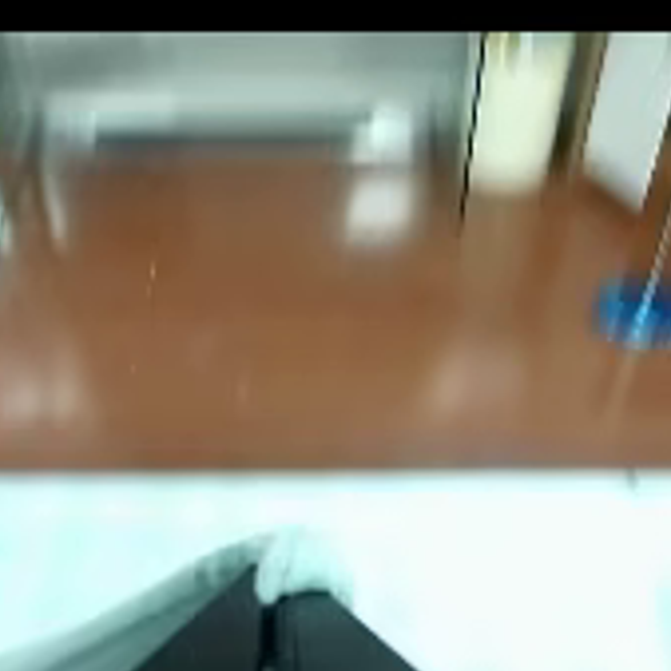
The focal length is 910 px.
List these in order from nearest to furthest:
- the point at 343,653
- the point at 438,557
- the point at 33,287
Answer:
1. the point at 343,653
2. the point at 438,557
3. the point at 33,287

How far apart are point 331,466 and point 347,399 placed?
0.251 feet

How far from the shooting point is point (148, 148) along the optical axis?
41.30 inches

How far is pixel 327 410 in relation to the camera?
72.0 cm

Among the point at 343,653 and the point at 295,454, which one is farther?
the point at 295,454

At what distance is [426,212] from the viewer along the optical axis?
957mm

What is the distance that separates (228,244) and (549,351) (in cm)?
32.6

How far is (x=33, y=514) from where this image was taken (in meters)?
0.63

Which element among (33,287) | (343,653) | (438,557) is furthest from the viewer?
(33,287)

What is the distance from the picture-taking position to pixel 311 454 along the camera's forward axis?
682 millimetres

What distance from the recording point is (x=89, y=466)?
2.188 feet

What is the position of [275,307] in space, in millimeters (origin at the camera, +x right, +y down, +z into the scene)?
(-54, -25, 823)

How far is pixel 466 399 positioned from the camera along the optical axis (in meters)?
0.74

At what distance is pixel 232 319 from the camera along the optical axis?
2.650 ft

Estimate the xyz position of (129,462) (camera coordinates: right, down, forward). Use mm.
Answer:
(-155, 95, 670)

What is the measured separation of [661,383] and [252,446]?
1.106 feet

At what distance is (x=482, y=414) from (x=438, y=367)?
0.06 metres

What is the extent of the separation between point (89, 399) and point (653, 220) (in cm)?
58.8

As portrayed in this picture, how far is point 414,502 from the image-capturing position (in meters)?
0.64

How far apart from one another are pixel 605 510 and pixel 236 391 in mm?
294

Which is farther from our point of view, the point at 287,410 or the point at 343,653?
the point at 287,410

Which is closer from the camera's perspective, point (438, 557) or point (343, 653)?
point (343, 653)

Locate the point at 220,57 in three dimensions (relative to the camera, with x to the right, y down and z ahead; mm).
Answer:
(-132, -315, 1060)
